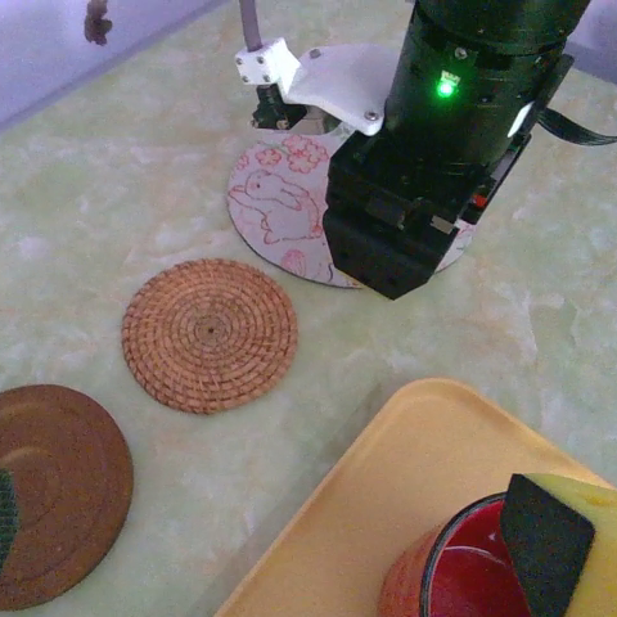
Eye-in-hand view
### Reading the photo left to right like a line of English text, do you come to the yellow tray seen at (440, 449) before or after the photo's centre?
after

### Which half of the photo, left or right, would you crop off to get rid of the part of the yellow tray seen at (440, 449)?
right

### To look directly at the brown coaster seen at (61, 446), should a person facing the camera head-on turn right or left?
right

